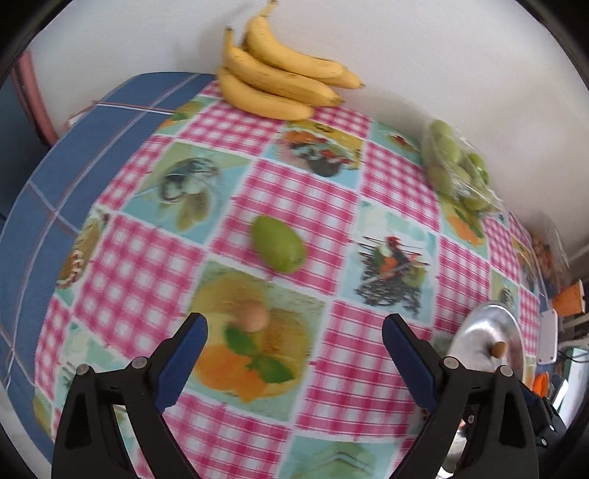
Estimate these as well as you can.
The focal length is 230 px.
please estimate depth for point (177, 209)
8.2 inches
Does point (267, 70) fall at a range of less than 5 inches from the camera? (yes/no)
no
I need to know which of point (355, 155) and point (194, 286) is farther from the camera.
point (355, 155)
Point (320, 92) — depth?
9.4 inches
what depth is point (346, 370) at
7.0 inches
